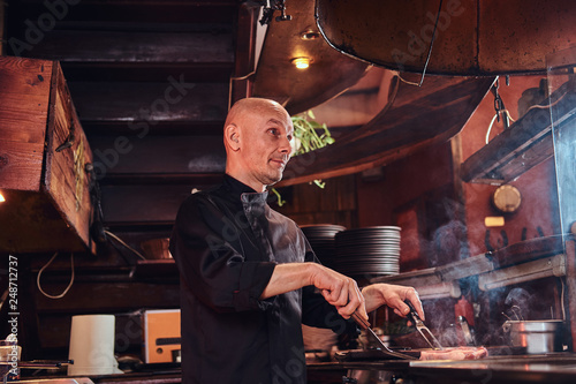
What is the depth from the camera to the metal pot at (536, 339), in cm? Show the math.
Edges: (502, 328), (563, 327)
True size across the view ≈ 23.6 cm
Size in the image = √((563 - 502)² + (328 - 327)²) = 61 px
Focal length ≈ 610 px
Depth = focal length × true size / size in the image = 610 × 23.6 / 61 = 236.0 cm
